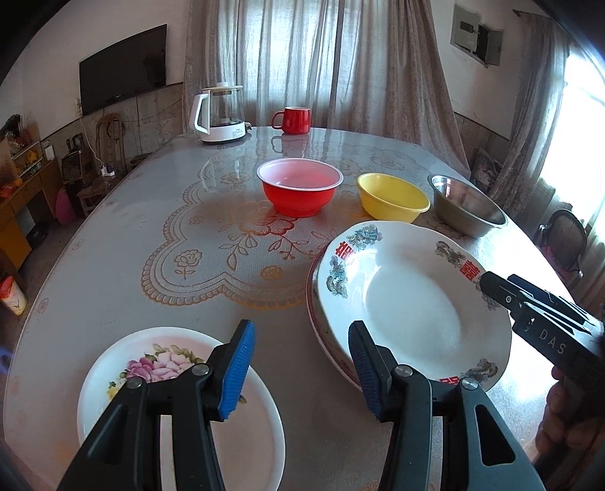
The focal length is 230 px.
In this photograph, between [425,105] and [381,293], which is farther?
[425,105]

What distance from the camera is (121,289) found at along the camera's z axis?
0.641 feet

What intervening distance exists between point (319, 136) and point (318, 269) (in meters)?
0.618

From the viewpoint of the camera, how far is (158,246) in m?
0.247

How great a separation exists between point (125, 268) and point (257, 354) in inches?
7.45

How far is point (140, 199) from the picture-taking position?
0.328 metres

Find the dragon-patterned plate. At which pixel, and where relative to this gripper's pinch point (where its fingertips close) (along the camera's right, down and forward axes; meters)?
(412, 302), offset (0.111, 0.004, 0.077)

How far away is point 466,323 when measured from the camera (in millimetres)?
184

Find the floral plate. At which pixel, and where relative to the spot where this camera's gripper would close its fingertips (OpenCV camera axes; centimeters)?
(165, 364), offset (-10.1, 4.1, 1.1)

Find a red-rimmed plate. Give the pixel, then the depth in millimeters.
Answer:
(316, 325), 158 millimeters

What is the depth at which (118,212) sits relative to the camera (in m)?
0.298

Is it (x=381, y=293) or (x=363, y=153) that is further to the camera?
(x=363, y=153)

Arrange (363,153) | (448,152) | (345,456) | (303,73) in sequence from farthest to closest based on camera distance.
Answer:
(448,152), (303,73), (363,153), (345,456)

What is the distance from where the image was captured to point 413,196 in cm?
33.1

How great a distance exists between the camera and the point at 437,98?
1.283m

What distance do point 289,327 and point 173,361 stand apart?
9.8 cm

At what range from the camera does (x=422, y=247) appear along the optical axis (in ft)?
0.753

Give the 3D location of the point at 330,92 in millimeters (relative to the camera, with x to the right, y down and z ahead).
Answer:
(230, -1319, 1420)

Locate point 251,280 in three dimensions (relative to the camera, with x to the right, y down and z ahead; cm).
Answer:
(-4.7, 1.6, 22.3)

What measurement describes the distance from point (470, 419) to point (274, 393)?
133 mm
